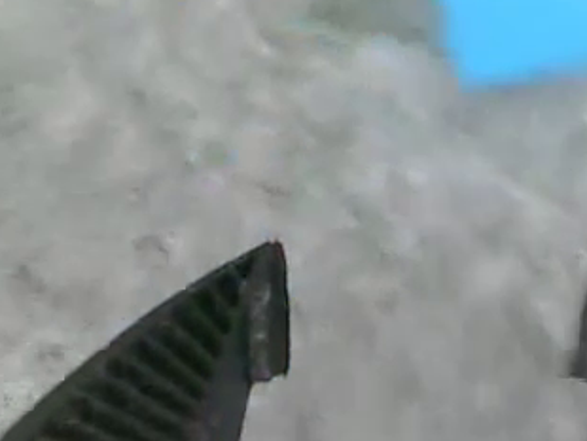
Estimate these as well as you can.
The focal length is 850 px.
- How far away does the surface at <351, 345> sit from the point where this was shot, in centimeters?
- around 18.8 cm
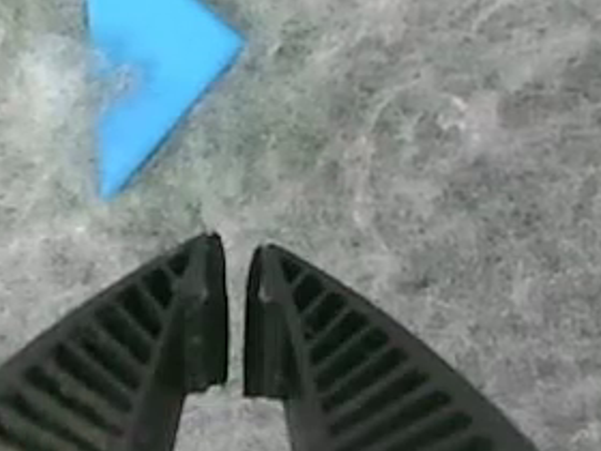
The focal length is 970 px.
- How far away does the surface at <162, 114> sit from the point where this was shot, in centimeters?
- around 15.6 cm
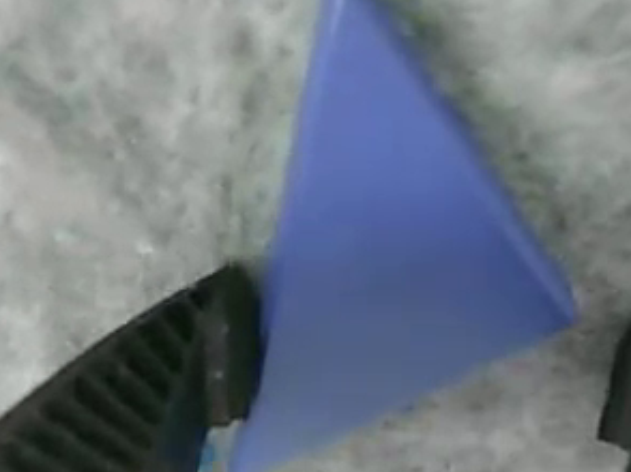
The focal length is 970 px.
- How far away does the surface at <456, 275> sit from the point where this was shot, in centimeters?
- around 10.7 cm
